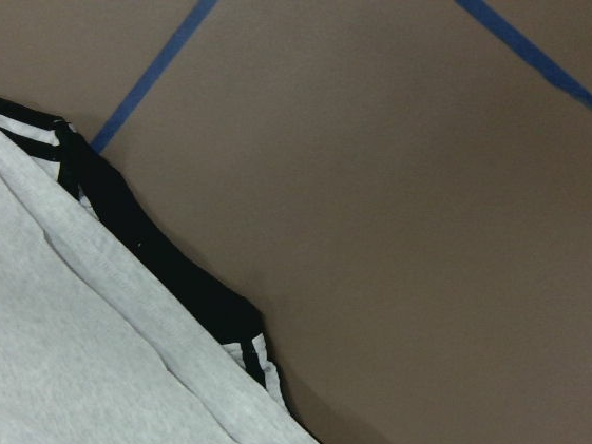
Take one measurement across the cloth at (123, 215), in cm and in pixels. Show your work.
Real size ≈ 25.2 cm
Edges: (1, 98), (266, 352)
Size in the image = √((266 - 1)² + (352 - 98)²) = 367 px
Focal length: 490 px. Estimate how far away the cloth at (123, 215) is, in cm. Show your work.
Distance = focal length × real size / size in the image = 490 × 25.2 / 367 = 33.6 cm
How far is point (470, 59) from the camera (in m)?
0.28
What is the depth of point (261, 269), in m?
0.31
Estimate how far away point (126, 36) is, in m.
0.31
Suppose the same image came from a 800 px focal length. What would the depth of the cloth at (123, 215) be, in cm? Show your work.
Distance = focal length × real size / size in the image = 800 × 25.2 / 367 = 54.9 cm
